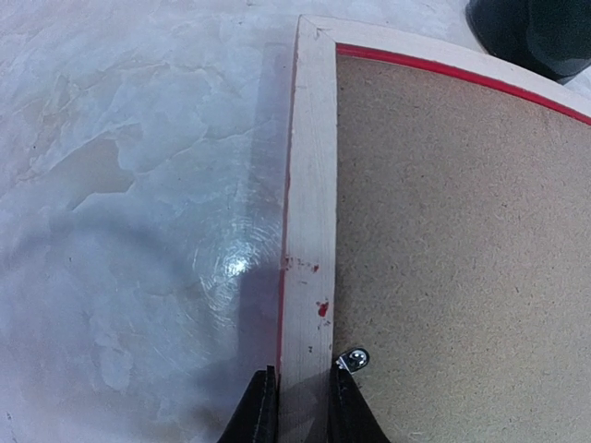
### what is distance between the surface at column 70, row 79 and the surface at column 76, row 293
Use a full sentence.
The distance from the surface at column 70, row 79 to the surface at column 76, row 293 is 102 millimeters.

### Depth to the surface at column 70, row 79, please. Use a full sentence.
From the viewpoint of this photo, the surface at column 70, row 79 is 122 millimeters away.

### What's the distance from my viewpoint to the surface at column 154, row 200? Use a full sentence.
From the lens, the surface at column 154, row 200 is about 115 millimeters away.

